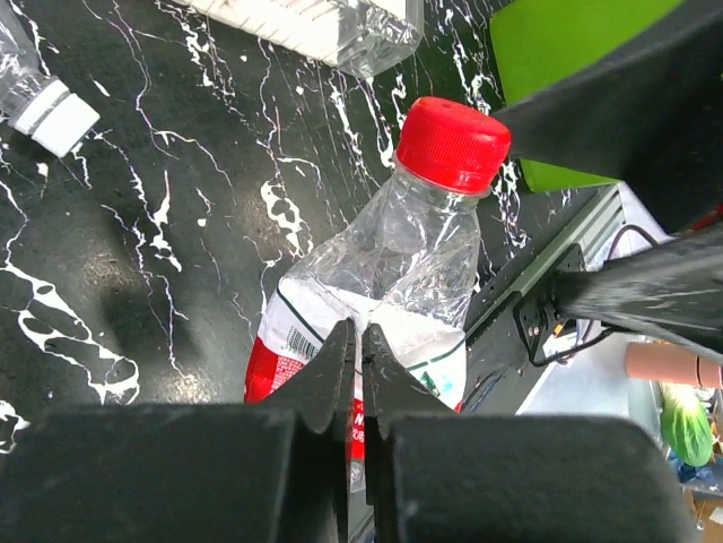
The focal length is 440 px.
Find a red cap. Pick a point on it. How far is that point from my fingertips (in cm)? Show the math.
Where the fingertips would meet: at (357, 333), depth ≈ 14.9 cm
Red cap: at (453, 146), depth ≈ 12.0 cm
Ahead = object depth - fingertip depth = 12.0 - 14.9 = -2.9 cm
Right of the fingertips ≈ 2.7 cm
Down from the fingertips ≈ -5.5 cm
Distance = sqrt(ahead^2 + right^2 + down^2) = sqrt((-2.9)^2 + 2.7^2 + (-5.5)^2) = 6.8 cm
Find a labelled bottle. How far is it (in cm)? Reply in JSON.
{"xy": [398, 270], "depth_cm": 14.5}
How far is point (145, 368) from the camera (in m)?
0.268
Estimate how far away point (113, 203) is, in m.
0.260
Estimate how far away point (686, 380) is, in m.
0.703
